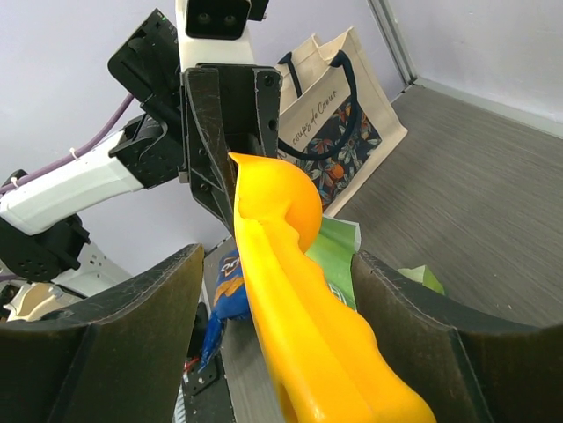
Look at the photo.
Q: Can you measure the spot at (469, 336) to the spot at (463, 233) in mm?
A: 553 mm
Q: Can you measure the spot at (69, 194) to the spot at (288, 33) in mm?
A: 579 mm
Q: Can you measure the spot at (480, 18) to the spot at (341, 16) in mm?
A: 303 mm
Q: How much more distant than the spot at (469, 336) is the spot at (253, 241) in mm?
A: 66 mm
